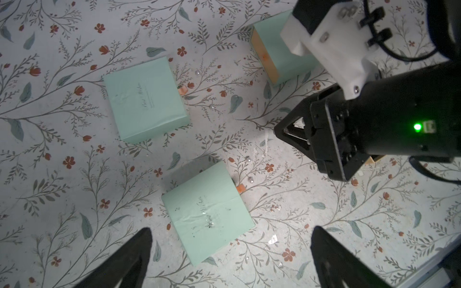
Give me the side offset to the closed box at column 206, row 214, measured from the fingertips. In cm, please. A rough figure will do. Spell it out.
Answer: Left by three centimetres.
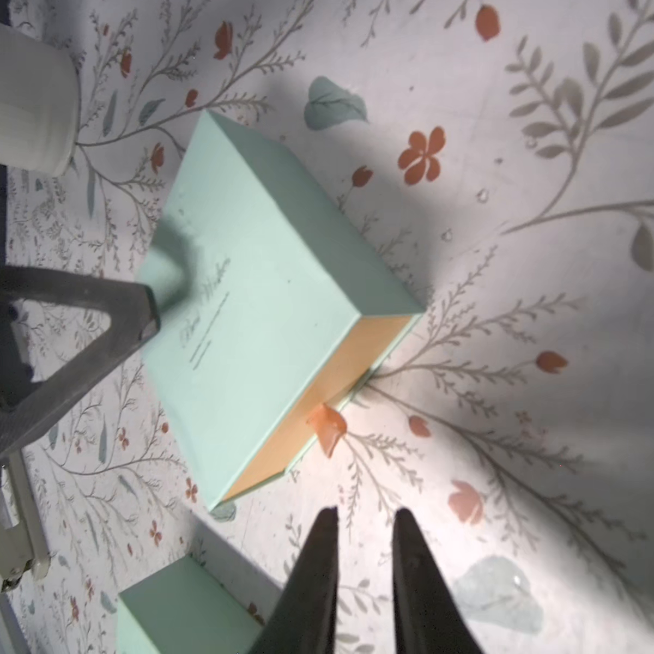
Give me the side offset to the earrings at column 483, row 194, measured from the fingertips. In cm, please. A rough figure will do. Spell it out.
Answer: Right by three centimetres.
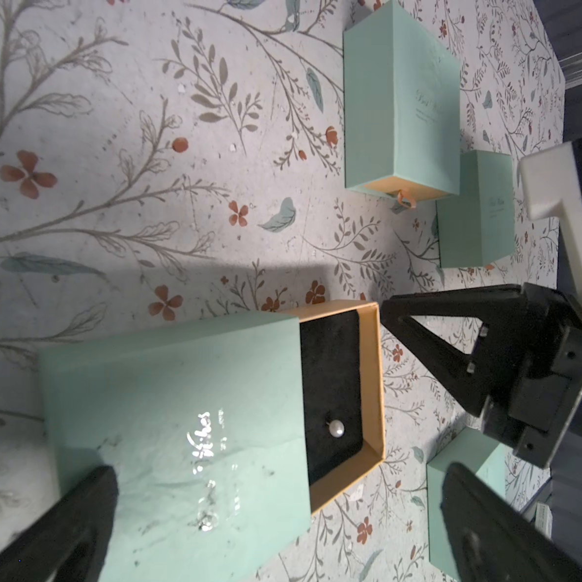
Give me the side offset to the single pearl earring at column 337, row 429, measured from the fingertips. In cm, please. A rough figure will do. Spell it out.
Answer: Right by three centimetres.
